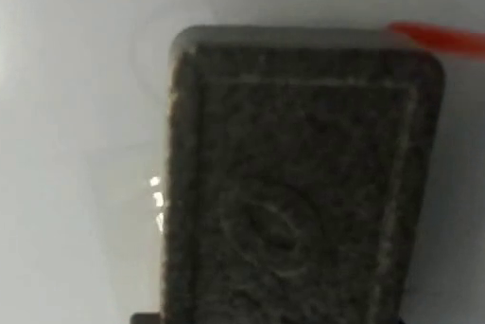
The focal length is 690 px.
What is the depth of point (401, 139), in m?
0.130
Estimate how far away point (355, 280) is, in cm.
14.2
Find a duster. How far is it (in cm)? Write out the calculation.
Position in the image: (297, 177)
Endpoints: (163, 258), (406, 276)
Size in the image = √((406 − 163)² + (276 − 258)²) = 244 px
True size ≈ 4.9 cm
Distance from the camera = focal length × true size ÷ size in the image = 690 × 4.9 ÷ 244 = 13.9 cm
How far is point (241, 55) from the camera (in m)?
0.128
